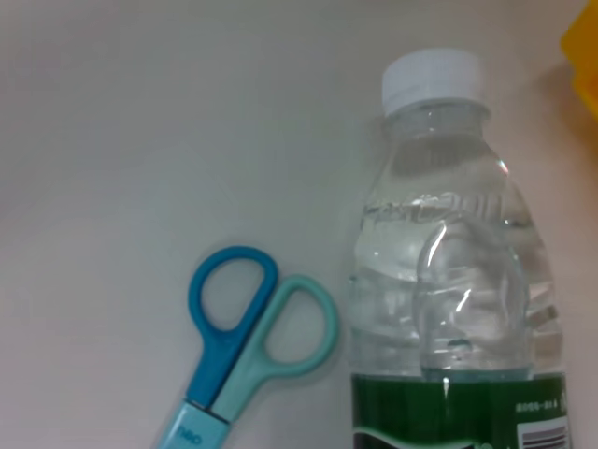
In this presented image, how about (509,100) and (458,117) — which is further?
(509,100)

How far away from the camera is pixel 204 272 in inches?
7.74

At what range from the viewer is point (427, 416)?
141 mm

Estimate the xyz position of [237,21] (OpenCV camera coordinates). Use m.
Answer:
(-0.026, -0.079, 0.219)

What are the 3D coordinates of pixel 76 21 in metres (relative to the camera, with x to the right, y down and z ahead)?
(-0.088, -0.078, 0.219)

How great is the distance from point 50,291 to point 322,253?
95 millimetres

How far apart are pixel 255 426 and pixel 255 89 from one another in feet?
0.394

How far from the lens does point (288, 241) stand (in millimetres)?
200

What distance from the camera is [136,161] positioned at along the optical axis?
8.15 inches

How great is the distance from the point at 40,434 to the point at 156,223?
0.078 m

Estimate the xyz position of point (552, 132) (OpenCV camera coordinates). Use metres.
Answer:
(0.090, -0.034, 0.209)

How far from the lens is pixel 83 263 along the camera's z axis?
0.653 feet

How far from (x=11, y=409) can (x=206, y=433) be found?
66 millimetres

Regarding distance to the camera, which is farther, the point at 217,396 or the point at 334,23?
the point at 334,23

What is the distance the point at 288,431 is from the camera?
0.186 meters

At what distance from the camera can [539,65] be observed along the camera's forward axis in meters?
0.214

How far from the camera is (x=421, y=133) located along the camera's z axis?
0.599 ft

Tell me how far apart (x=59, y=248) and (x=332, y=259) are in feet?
0.314

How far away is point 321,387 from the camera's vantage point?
18.9 centimetres

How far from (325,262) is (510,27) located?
11.5 centimetres

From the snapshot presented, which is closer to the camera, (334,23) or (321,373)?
(321,373)
